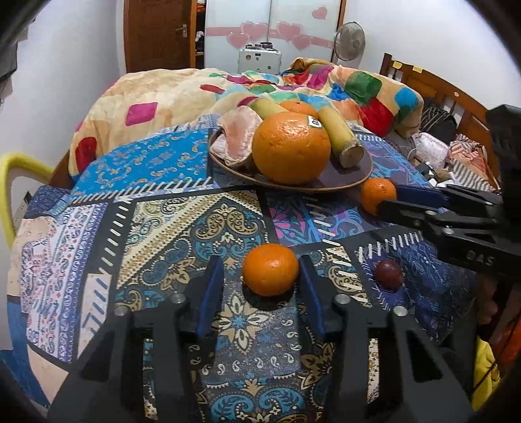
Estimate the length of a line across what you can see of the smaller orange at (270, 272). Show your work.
True size ≈ 3.1 cm
Edge pixels: (270, 243), (270, 296)
Apparent size = 296 - 243 = 53 px
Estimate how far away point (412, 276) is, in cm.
12.4
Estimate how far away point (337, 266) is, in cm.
13.4
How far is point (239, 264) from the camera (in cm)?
13.4
